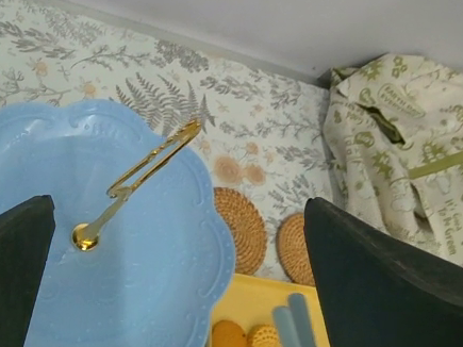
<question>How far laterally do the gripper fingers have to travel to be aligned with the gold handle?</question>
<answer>Roughly 0.048 m left for the gold handle.</answer>
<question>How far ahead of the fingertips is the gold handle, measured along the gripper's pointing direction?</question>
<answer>0.032 m along the approach axis.</answer>
